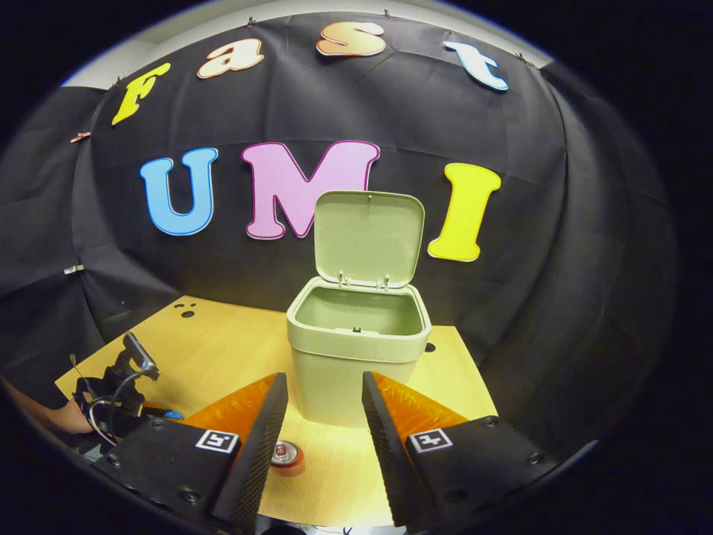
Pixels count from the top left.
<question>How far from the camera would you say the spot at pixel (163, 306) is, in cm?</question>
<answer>79.5 cm</answer>
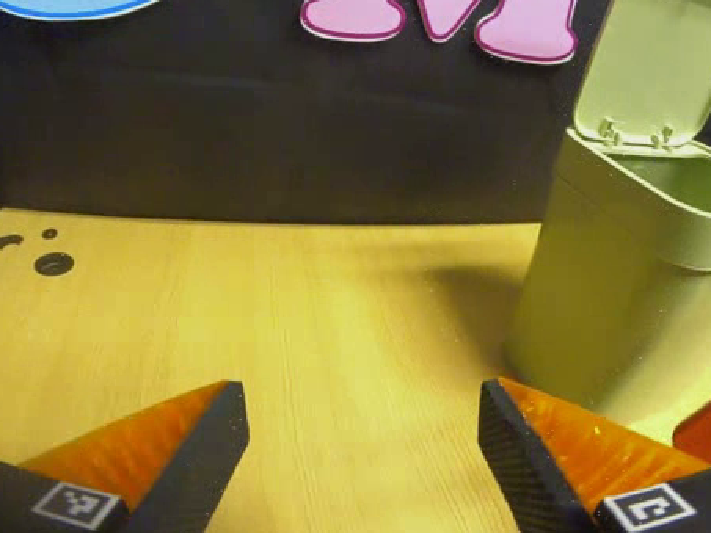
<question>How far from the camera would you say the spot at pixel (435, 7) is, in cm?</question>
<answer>46.9 cm</answer>
